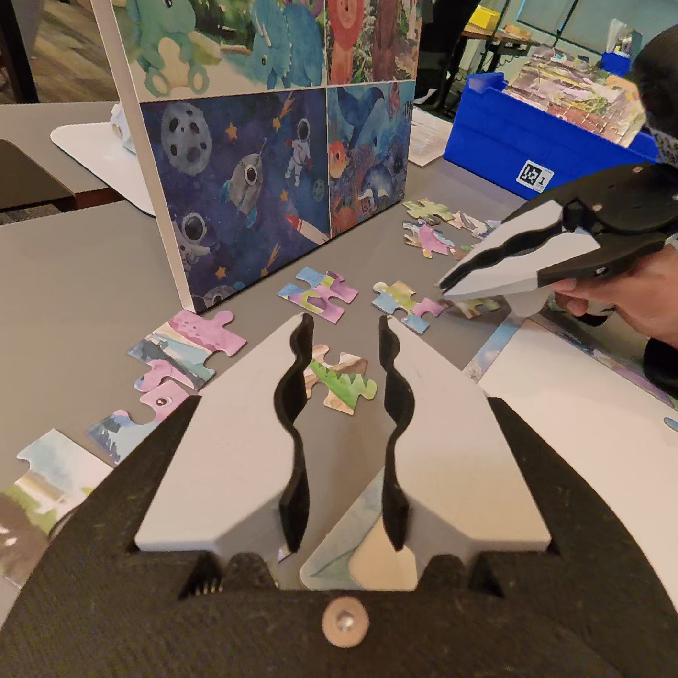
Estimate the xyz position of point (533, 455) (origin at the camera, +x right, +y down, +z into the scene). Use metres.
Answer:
(0.040, 0.024, 0.077)

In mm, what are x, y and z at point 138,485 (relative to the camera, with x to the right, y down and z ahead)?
(-37, 28, 73)

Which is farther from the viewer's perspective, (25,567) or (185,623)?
(25,567)

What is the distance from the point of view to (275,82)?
0.242 m

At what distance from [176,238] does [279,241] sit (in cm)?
8.7

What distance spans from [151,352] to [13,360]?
2.36 inches

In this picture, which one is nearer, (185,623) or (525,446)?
(185,623)

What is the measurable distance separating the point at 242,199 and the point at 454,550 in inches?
9.20

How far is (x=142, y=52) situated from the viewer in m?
0.175

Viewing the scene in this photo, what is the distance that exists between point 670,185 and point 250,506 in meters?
0.317

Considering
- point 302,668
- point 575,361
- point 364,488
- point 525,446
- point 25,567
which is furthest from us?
point 575,361

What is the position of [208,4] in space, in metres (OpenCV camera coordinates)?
(-0.061, -0.157, 0.194)

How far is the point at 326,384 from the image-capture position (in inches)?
9.04

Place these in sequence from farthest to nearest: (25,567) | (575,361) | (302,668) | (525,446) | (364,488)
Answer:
(575,361)
(364,488)
(25,567)
(525,446)
(302,668)

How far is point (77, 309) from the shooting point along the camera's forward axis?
226 mm

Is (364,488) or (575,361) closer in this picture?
(364,488)

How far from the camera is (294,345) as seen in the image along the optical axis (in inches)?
4.73

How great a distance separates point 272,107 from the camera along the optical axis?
0.246m

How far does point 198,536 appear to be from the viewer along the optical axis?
6.3 cm

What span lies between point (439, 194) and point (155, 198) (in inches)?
14.86

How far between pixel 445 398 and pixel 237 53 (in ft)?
0.718

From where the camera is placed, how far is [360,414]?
0.221 meters

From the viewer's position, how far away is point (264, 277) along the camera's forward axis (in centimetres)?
28.8
